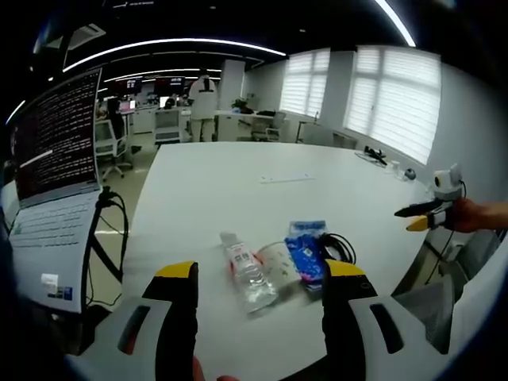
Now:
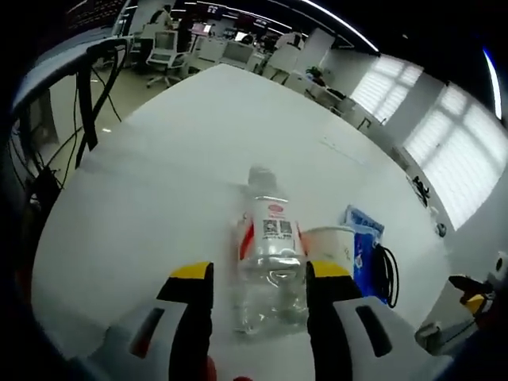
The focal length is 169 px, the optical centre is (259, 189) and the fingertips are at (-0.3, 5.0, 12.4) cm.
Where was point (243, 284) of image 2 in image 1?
[242, 291]
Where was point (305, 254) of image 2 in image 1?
[260, 263]
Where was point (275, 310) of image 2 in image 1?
[261, 295]
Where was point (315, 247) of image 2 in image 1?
[264, 257]
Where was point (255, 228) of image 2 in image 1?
[232, 262]
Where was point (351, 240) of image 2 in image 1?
[282, 246]
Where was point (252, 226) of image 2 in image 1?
[231, 262]
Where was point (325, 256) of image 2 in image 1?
[270, 260]
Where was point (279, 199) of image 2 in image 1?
[238, 244]
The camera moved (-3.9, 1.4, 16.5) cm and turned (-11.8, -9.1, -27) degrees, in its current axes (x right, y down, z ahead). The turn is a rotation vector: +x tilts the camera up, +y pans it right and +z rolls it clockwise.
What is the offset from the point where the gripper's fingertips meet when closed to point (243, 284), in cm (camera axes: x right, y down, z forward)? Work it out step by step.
Same point in image 1: (242, 291)
Lens distortion: too large to triangulate
Depth by eye ≈ 13.7 cm
Right of the camera ≈ -1.5 cm
Down from the camera ≈ 8.7 cm
From the fingertips = (right, down, depth) - fingertips = (-1.5, 8.7, 13.7) - (-0.3, 5.0, 12.4) = (-1.2, 3.7, 1.3) cm
Between the fingers? no
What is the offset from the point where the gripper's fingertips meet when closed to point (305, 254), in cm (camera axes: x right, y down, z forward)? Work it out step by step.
Same point in image 1: (260, 263)
Lens distortion: too large to triangulate
Depth by eye ≈ 13.3 cm
Right of the camera ≈ 3.9 cm
Down from the camera ≈ 5.5 cm
From the fingertips = (right, down, depth) - fingertips = (3.9, 5.5, 13.3) - (-0.3, 5.0, 12.4) = (4.2, 0.5, 0.9) cm
Between the fingers? maybe
